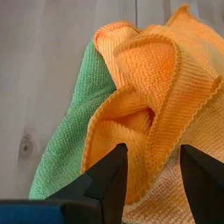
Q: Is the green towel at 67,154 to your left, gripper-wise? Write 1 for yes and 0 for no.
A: 1
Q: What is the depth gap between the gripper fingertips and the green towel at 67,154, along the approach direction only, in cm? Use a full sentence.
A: Looking down the gripper's axis, the fingertips are behind the green towel at 67,154 by 2.8 cm.
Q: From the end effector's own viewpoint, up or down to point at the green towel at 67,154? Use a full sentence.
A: To face the green towel at 67,154 head-on, the arm should shift in its camera frame down.
